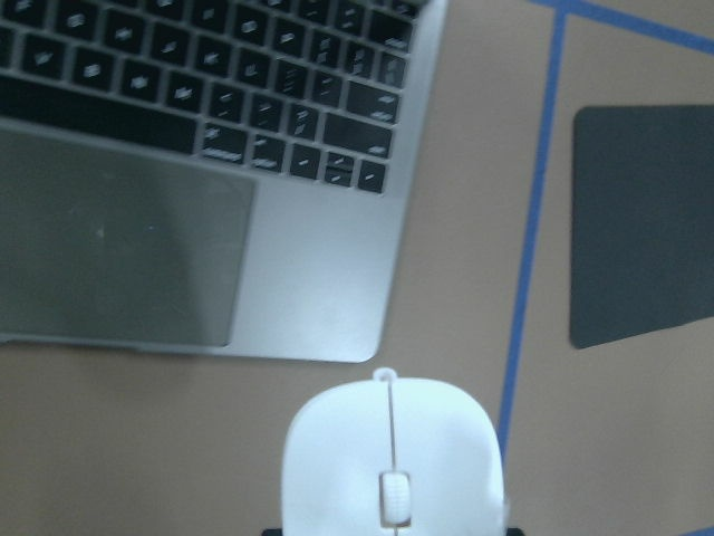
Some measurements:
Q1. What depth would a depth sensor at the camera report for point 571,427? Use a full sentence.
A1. Point 571,427 appears at a camera distance of 0.375 m.

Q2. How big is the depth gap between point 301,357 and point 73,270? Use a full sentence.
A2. Depth-wise, point 301,357 exceeds point 73,270 by 0.049 m.

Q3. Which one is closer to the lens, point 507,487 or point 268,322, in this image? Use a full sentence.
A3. The nearer to the camera, of point 507,487 and point 268,322, is point 268,322.

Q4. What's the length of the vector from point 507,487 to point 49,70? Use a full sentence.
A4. A string stretched from point 507,487 to point 49,70 would measure 0.361 m.

